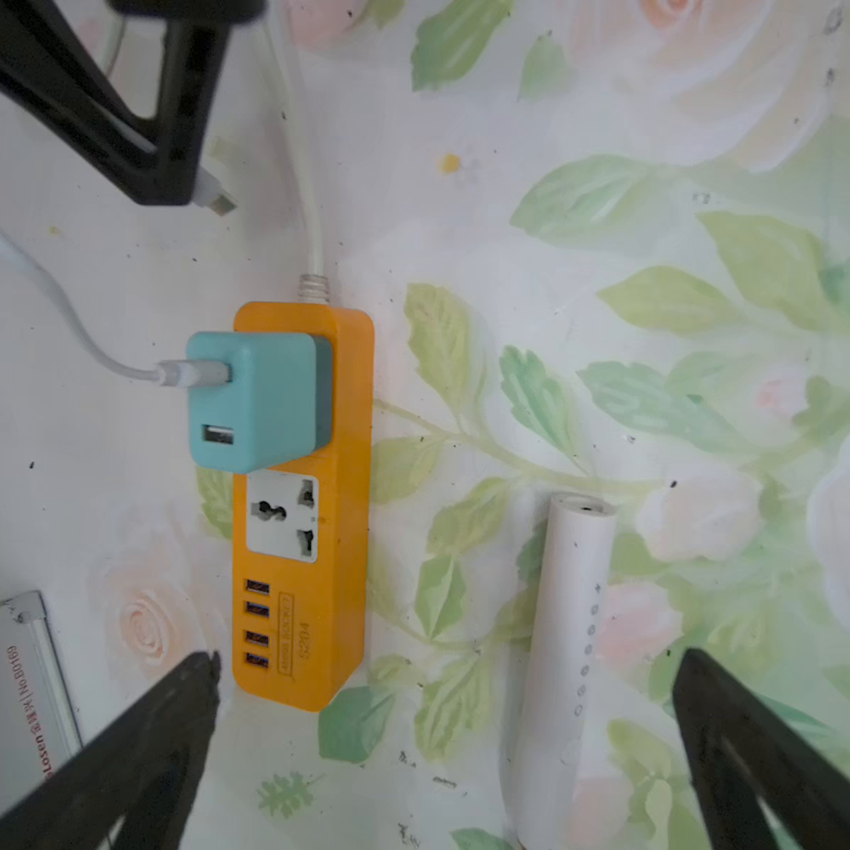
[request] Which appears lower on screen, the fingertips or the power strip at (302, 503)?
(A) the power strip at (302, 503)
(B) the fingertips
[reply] (B)
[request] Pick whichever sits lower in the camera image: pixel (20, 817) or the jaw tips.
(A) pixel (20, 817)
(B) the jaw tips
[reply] (A)
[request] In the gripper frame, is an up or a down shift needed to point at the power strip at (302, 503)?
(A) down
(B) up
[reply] (A)
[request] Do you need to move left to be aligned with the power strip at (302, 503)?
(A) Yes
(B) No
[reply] (A)
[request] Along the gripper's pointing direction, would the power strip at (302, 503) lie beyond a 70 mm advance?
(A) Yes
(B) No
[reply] (A)
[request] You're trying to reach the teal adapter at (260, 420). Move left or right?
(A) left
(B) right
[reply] (A)
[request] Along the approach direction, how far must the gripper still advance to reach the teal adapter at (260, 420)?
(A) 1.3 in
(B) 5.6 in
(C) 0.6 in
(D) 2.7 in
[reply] (D)
